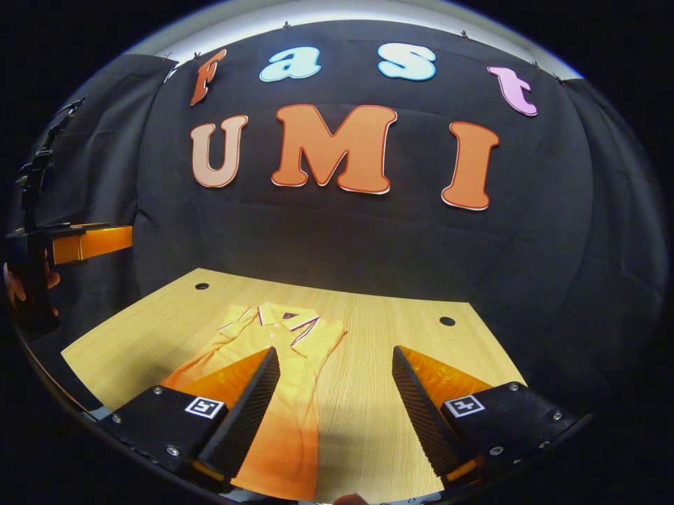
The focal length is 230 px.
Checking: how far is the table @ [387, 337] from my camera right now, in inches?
About 19.7 in.
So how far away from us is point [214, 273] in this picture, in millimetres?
About 800 mm.
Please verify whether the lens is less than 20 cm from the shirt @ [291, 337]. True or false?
False.
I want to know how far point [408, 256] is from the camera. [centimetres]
About 66.4 cm.
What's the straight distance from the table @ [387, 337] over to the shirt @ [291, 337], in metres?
About 0.230 m.
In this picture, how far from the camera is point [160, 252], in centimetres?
About 69.6 cm.
